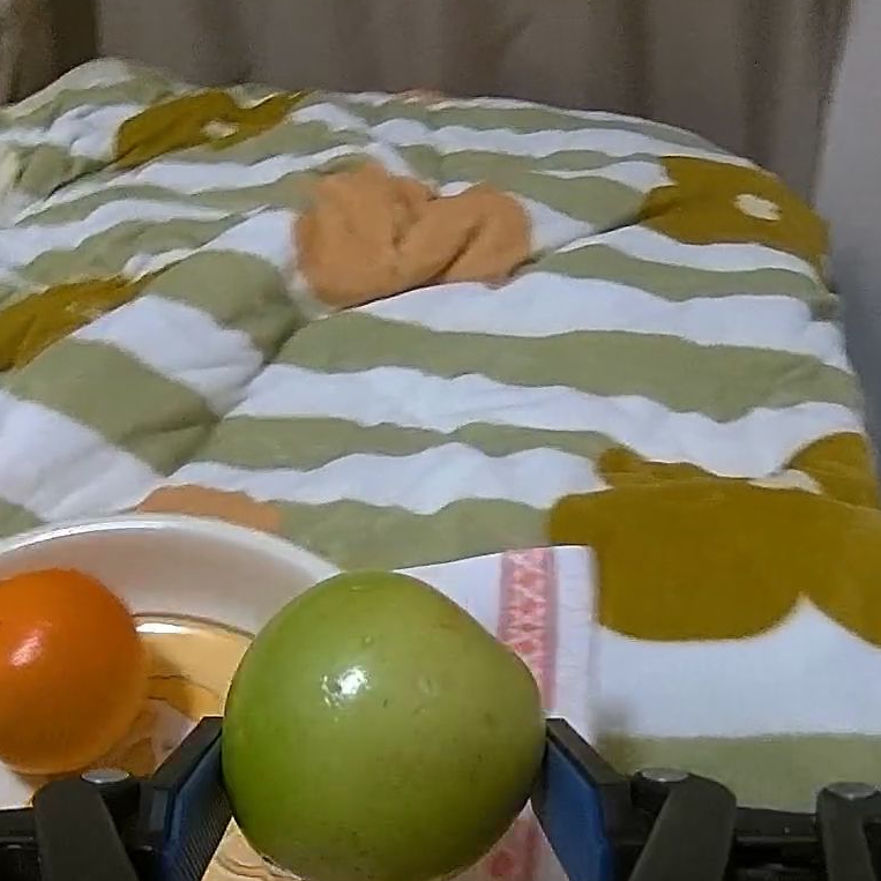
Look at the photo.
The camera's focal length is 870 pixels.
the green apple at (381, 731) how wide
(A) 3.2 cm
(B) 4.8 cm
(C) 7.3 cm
(B)
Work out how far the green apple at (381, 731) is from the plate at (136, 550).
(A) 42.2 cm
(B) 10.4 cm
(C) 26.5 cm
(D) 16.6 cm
(D)
